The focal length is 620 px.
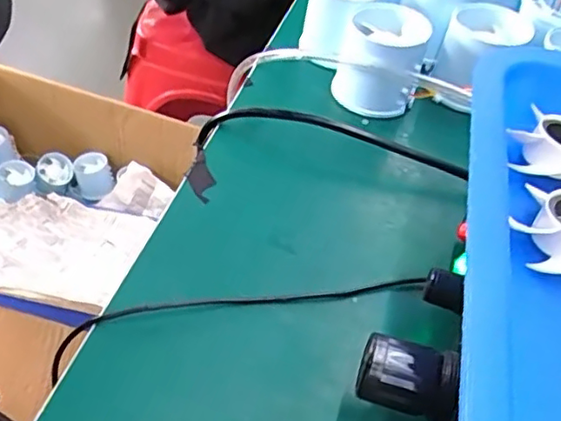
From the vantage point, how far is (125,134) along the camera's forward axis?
0.93m

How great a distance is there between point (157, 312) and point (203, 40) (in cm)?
71.9

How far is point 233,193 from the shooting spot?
34.7cm

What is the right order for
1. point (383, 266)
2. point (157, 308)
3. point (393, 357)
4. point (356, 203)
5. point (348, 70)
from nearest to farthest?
1. point (393, 357)
2. point (157, 308)
3. point (383, 266)
4. point (356, 203)
5. point (348, 70)

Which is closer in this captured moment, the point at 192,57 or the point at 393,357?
the point at 393,357

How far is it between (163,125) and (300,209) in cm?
58.0

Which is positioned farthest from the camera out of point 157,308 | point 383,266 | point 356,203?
point 356,203

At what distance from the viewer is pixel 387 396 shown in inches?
9.29

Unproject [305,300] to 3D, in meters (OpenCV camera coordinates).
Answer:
(0.012, 0.043, 0.298)

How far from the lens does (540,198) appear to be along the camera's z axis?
0.25 m

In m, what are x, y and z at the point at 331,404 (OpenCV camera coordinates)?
(0.022, 0.083, 0.263)

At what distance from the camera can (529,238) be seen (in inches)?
9.53

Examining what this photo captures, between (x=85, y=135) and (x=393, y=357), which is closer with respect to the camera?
(x=393, y=357)

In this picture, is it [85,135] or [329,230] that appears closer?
[329,230]

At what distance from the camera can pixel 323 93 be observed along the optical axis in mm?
427

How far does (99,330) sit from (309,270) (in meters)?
0.10

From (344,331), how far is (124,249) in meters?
0.58

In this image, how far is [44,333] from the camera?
0.59m

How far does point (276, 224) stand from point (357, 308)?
6.4 centimetres

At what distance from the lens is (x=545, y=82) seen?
0.29m

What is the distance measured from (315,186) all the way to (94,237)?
539 millimetres

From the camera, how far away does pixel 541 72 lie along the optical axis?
0.29 meters

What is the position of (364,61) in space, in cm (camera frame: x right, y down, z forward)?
(5.2, -9.1, 38.6)
